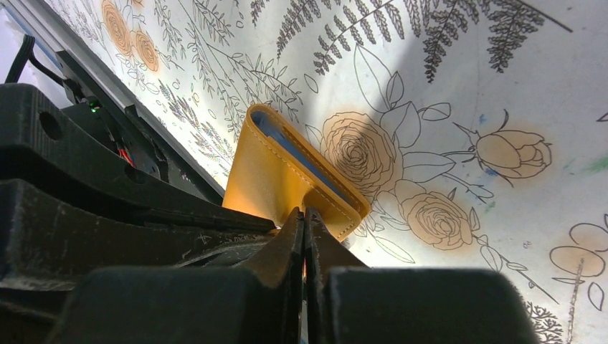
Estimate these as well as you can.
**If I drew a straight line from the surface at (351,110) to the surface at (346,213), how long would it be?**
roughly 4.5 centimetres

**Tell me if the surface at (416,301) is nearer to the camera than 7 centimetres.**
yes

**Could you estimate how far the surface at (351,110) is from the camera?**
roughly 12.3 centimetres

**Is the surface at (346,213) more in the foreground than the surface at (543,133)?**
no

